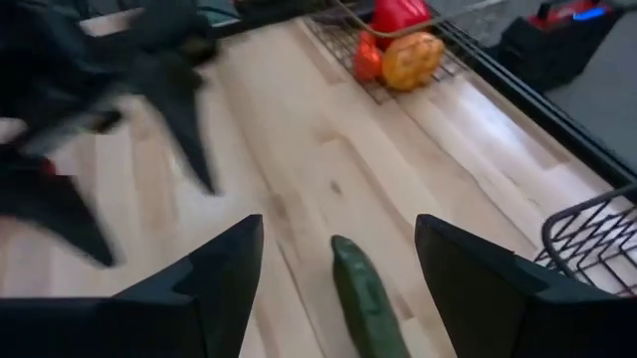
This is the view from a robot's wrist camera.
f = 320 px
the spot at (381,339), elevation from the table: 3.4 cm
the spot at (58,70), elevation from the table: 21.4 cm
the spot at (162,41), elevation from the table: 21.7 cm
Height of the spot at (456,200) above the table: 0.0 cm
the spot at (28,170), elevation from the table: 16.7 cm
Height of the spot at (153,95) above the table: 20.0 cm
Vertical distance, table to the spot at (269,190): 0.0 cm
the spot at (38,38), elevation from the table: 22.7 cm
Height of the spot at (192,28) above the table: 21.6 cm
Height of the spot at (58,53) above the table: 22.0 cm
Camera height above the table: 30.9 cm
